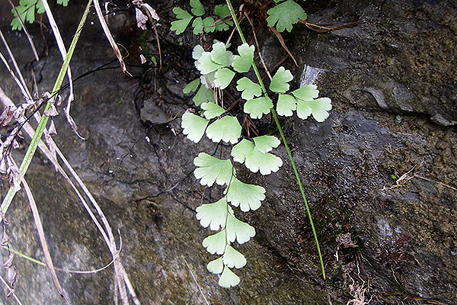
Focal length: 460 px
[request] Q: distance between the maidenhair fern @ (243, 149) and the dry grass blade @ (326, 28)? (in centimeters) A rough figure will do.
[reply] roughly 9 centimeters
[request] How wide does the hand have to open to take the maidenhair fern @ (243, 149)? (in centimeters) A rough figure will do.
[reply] I'd put it at 9 centimeters.
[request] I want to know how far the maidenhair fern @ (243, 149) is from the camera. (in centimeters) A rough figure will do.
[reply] I'd say 29 centimeters.
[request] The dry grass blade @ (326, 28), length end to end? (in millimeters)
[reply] around 41 millimeters
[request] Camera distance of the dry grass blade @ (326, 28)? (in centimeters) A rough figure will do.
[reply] The camera is 29 centimeters from the dry grass blade @ (326, 28).
